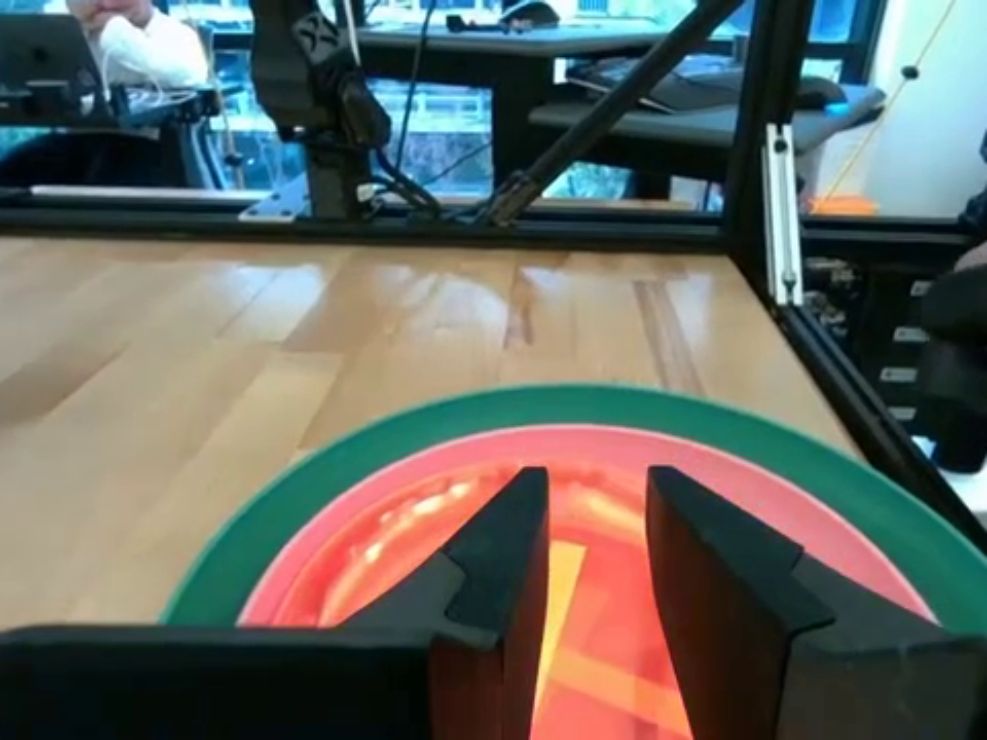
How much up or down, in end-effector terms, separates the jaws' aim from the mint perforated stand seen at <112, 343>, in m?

No mint perforated stand in view, so I can't say.

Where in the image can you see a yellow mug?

I'd need a view that shows the yellow mug, and this one doesn't.

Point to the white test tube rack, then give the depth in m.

I can't find the white test tube rack in this picture.

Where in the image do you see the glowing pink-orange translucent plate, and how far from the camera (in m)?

<568, 556>, 0.234 m

